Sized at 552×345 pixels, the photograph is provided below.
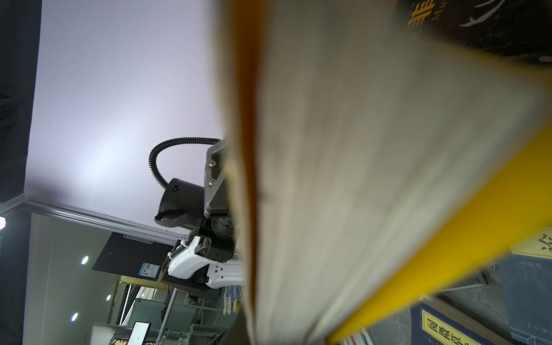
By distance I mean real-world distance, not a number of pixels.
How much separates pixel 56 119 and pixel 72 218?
31.2 centimetres

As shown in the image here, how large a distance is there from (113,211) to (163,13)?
63.6 centimetres

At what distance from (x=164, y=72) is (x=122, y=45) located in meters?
0.120

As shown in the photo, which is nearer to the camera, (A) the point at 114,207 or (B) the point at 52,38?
(B) the point at 52,38

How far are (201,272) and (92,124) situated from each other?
0.567 meters

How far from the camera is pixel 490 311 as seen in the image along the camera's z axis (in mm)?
249

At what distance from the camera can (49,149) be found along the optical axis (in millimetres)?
604

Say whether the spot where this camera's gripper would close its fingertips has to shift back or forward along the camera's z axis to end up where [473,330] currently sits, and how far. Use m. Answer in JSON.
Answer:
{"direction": "forward", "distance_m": 0.143}

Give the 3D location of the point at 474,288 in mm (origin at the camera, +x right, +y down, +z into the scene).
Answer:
(272, 160, 269)

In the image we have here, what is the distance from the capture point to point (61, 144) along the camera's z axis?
60.5 cm

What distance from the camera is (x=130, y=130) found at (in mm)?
622

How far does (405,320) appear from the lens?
0.334 meters

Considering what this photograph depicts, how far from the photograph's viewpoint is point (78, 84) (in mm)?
562

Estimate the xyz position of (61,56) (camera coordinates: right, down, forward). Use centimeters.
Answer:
(-60.4, -28.4, 53.6)

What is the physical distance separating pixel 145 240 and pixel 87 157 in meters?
0.384

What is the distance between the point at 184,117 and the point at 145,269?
2.065ft

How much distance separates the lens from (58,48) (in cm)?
52.9

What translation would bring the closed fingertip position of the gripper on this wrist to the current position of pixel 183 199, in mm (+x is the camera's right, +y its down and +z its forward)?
(-126, -10, 163)

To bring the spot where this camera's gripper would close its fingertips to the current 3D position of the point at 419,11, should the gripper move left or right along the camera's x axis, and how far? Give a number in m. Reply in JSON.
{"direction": "right", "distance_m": 0.148}

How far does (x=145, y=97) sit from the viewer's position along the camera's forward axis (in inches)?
23.54

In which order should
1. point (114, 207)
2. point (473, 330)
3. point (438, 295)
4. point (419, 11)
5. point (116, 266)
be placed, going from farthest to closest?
point (116, 266)
point (114, 207)
point (438, 295)
point (473, 330)
point (419, 11)

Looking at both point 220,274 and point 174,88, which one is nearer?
point 220,274

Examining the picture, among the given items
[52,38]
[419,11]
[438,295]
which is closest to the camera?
[419,11]

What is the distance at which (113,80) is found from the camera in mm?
572

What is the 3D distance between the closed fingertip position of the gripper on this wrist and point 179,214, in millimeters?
206

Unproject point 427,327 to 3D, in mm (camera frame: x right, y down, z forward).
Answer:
(214, 219, 279)

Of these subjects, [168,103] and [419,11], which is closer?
[419,11]
